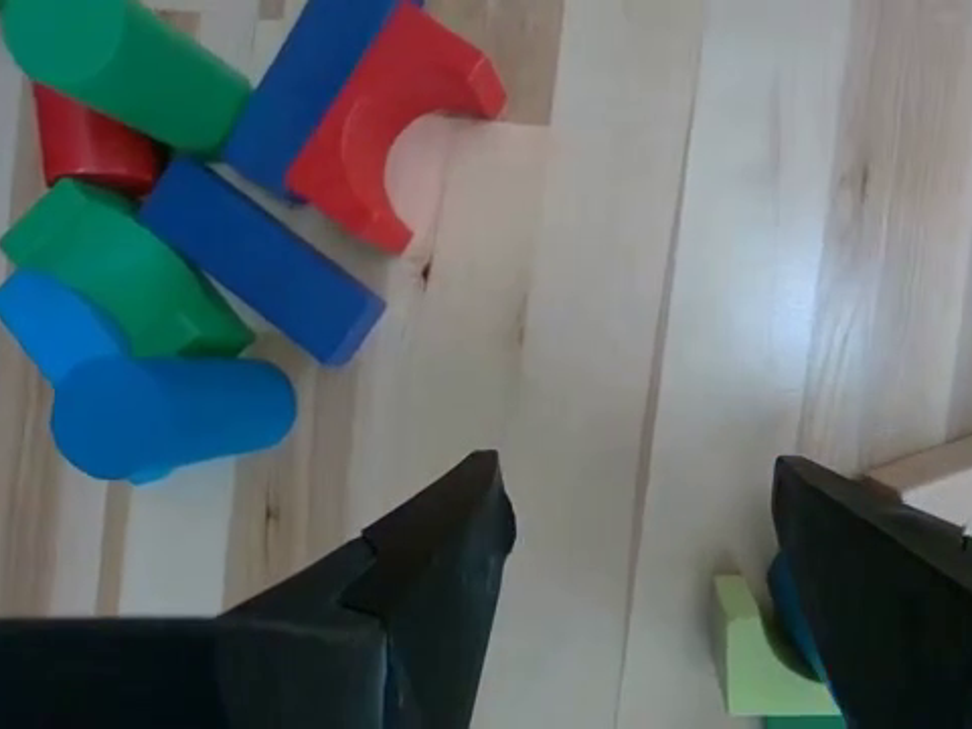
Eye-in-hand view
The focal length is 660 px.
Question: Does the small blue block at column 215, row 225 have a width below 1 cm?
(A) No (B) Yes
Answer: A

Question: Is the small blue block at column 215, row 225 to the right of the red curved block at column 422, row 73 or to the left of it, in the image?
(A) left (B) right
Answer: A

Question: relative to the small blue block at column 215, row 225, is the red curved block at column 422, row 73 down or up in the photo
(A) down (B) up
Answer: B

